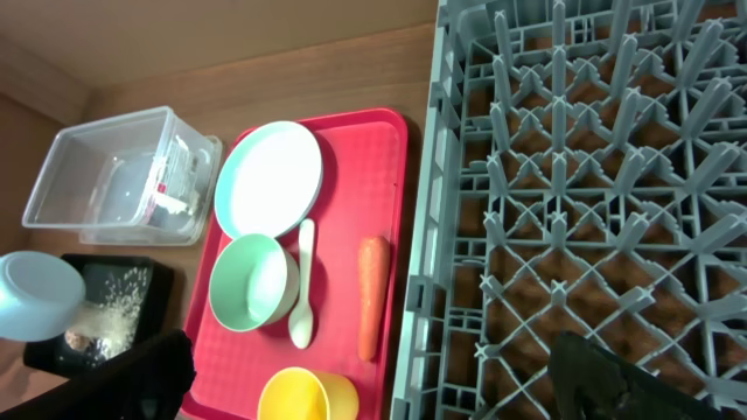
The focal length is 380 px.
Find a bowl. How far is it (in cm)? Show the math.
Position in the image: (255, 268)
Opposite edges: (253, 235), (253, 328)
Size in pixels = 328 - 235 = 93 px
True size: about 11.6 cm
Distance from the camera = focal length * true size / size in pixels = 380 * 11.6 / 93 = 47.4 cm
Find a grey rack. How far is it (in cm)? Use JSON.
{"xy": [585, 161], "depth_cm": 35.3}
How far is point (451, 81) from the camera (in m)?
0.40
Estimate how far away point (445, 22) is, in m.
0.40
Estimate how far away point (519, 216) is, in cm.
36.6
